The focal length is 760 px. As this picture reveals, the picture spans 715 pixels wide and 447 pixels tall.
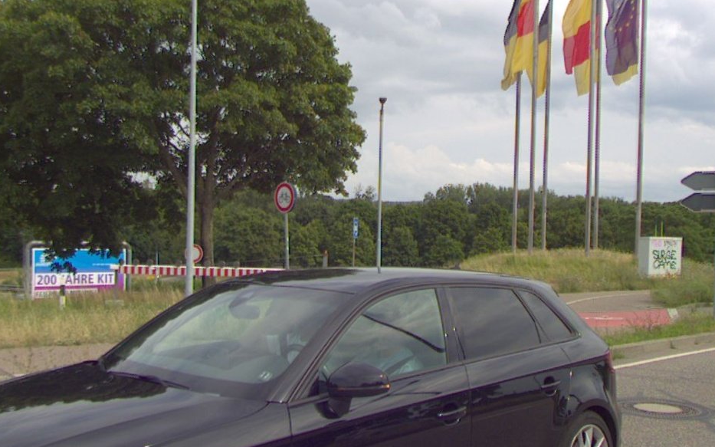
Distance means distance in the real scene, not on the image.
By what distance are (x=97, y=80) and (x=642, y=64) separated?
122ft

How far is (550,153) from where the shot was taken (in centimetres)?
5377

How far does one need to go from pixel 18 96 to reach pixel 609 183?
4080 cm

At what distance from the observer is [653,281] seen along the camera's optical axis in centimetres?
3301

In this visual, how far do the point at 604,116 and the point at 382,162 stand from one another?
85.4 feet

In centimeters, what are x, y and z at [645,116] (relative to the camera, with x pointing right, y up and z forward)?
(1728, 615, 4698)

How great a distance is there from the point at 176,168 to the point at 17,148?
559cm

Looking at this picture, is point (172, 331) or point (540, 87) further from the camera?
point (540, 87)

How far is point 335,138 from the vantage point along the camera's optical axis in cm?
2778

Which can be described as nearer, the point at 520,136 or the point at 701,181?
the point at 701,181

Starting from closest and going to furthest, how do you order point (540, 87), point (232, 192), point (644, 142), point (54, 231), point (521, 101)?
point (232, 192) < point (54, 231) < point (644, 142) < point (521, 101) < point (540, 87)

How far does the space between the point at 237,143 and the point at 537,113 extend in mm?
24717

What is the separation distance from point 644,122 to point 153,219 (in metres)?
30.6

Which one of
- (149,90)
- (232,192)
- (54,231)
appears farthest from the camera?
(54,231)

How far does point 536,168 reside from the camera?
47806 millimetres

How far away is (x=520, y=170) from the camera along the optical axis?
5140 centimetres

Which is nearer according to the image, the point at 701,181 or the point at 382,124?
the point at 701,181

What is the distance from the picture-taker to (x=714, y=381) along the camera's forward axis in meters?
8.94

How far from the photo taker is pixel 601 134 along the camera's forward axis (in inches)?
2096

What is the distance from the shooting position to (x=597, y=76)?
5580 centimetres

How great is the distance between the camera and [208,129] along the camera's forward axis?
31.5m

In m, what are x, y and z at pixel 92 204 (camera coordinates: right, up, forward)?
(-12.38, 0.86, 34.86)

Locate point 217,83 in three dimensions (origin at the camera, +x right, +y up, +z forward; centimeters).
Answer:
(-498, 476, 2672)
